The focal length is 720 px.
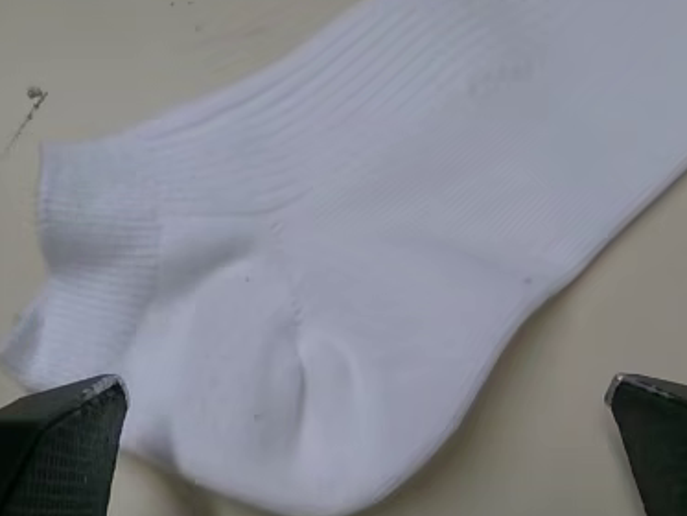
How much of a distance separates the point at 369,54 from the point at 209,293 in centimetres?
6.6

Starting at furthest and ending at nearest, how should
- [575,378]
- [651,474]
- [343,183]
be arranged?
[343,183]
[575,378]
[651,474]

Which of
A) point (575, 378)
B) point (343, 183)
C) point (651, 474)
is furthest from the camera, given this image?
point (343, 183)

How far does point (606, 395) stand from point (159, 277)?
7.9 centimetres

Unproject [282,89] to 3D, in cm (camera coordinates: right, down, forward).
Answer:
(-1.3, -3.5, 15.6)

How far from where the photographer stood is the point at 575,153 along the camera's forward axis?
0.139m

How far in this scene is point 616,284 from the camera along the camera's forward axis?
122 mm

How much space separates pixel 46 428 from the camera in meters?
0.071

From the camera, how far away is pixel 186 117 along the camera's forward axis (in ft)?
0.506

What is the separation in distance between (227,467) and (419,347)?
0.036 meters

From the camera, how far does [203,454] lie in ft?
0.363

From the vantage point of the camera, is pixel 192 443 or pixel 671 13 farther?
pixel 671 13

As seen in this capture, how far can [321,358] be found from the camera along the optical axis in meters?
0.118

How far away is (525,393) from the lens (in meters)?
0.112

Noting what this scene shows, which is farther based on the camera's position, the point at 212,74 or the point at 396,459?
the point at 212,74

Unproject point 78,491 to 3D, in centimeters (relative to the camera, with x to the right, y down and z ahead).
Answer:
(-3.1, 2.7, 7.9)

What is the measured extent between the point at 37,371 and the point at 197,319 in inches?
1.17

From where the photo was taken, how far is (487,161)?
14.0cm

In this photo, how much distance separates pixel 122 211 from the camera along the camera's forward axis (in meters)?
0.141

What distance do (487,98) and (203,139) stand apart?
5.8 cm

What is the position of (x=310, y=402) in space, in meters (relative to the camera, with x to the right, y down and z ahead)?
(-0.005, 0.023, 0.114)

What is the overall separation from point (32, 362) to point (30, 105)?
66 millimetres

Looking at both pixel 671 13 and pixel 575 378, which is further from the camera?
pixel 671 13
